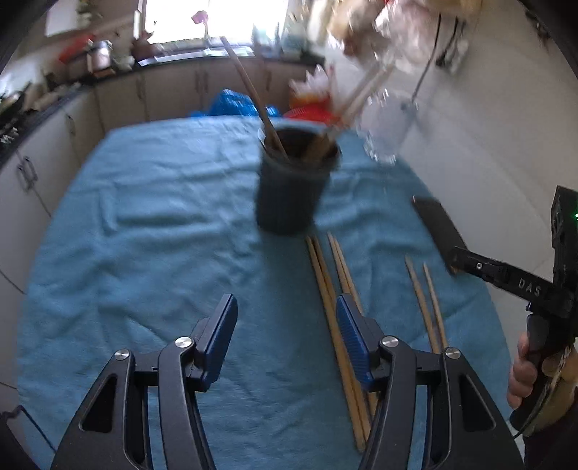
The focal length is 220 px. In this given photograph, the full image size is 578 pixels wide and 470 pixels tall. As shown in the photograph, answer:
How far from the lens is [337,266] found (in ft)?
0.798

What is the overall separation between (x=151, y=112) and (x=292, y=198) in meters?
1.396

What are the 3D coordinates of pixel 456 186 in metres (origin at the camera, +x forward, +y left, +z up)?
(0.440, -0.438, 0.142)

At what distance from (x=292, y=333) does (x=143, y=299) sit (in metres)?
0.148

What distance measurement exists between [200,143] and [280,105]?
3.618 feet

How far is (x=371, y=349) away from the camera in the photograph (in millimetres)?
73

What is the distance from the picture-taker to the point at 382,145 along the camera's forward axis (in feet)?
1.370

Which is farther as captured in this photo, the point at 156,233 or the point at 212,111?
the point at 212,111

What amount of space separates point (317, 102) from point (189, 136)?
2.970ft

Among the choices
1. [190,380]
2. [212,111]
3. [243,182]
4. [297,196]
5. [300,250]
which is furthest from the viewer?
[212,111]

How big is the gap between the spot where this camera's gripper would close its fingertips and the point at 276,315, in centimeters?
7.8

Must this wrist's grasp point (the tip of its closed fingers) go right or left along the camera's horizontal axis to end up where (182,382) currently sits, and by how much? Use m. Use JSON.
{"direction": "left", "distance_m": 0.033}

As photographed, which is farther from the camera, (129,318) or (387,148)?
(387,148)

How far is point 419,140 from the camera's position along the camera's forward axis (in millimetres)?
535

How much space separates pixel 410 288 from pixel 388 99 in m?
0.360

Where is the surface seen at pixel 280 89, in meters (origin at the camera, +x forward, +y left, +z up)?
(1.127, 0.040, 0.925)

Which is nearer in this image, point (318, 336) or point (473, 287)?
point (318, 336)

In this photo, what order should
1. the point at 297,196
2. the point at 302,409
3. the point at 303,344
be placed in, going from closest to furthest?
1. the point at 302,409
2. the point at 303,344
3. the point at 297,196

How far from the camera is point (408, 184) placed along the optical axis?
1.309ft

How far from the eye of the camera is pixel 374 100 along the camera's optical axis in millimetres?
373

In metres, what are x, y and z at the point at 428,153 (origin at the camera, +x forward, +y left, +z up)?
(0.511, -0.409, 0.253)

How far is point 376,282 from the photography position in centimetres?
24.2

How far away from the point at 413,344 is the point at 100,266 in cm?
36.1

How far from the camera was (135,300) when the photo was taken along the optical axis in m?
0.175

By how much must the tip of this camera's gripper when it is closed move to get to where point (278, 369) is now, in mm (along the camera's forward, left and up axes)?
(38, 7, -76)

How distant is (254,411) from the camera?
0.141m

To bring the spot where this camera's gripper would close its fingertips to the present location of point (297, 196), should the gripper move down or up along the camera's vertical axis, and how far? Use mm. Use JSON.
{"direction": "up", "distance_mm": 78}
